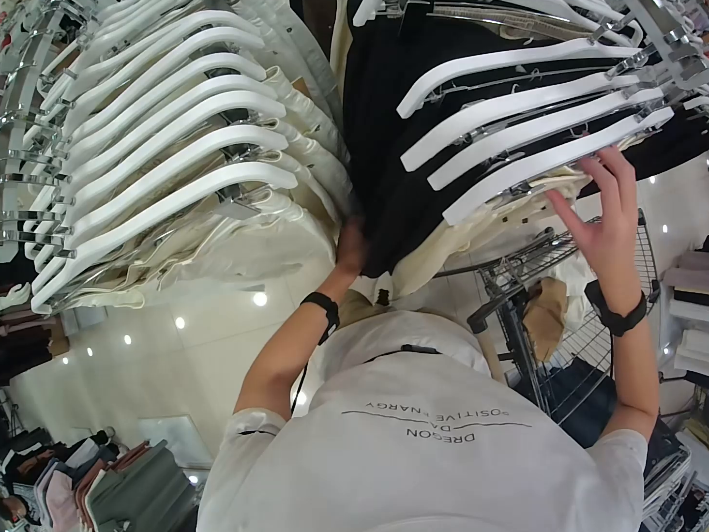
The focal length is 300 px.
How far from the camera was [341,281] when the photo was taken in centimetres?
54.9

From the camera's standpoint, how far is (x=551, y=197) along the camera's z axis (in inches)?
10.20

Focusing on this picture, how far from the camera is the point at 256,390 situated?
14.74 inches

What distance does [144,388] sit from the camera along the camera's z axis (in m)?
1.859

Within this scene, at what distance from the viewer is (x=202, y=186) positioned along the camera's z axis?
0.168m

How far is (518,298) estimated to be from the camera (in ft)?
2.900

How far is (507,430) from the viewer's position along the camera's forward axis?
225 millimetres

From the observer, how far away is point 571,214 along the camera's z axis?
25.0cm

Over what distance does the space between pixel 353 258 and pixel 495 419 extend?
410 millimetres

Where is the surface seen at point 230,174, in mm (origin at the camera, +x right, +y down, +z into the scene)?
(-79, -59, 171)

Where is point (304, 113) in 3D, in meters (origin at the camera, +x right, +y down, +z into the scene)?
(-0.053, -0.161, 0.283)

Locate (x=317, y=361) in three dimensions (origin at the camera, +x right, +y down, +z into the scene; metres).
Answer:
(-0.075, 0.191, 0.575)

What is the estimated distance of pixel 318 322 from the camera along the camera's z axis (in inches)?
19.76
